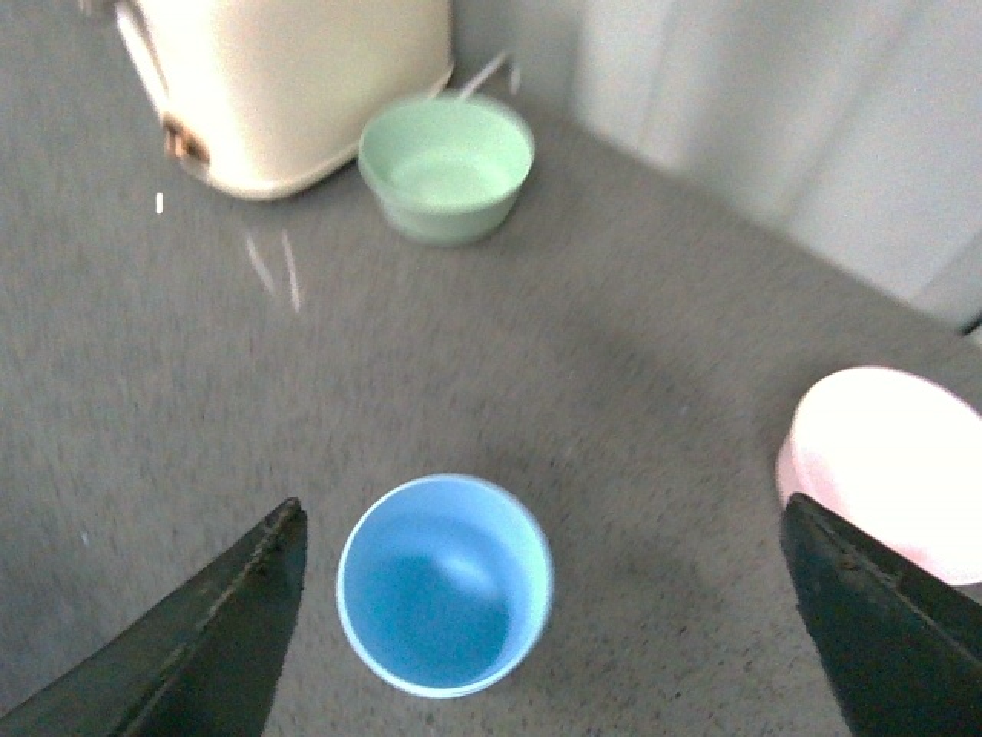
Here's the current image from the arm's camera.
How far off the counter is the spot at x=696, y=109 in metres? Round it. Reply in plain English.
The spot at x=696, y=109 is 0.11 m above the counter.
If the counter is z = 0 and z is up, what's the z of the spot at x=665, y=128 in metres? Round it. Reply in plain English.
Relative to the counter, the height of the spot at x=665, y=128 is 0.09 m.
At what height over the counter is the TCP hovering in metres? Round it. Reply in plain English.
The tool tip's height over the counter is 0.25 m.
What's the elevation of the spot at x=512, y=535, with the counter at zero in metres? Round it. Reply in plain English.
The spot at x=512, y=535 is 0.05 m above the counter.
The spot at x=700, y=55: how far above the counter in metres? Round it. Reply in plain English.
Relative to the counter, the height of the spot at x=700, y=55 is 0.14 m.
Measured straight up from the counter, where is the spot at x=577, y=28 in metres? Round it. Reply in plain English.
Measured up from the counter, the spot at x=577, y=28 is at 0.13 m.
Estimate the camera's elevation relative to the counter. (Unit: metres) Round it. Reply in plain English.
The camera is 0.35 m above the counter.
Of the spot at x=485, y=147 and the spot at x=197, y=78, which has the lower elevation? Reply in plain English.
Of the spot at x=485, y=147 and the spot at x=197, y=78, the spot at x=485, y=147 is lower.
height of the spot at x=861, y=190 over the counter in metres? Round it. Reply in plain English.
The spot at x=861, y=190 is 0.11 m above the counter.
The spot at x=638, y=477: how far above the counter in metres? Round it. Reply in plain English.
Measured up from the counter, the spot at x=638, y=477 is at 0.00 m.
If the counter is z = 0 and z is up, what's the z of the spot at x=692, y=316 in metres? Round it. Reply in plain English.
Measured up from the counter, the spot at x=692, y=316 is at 0.00 m.
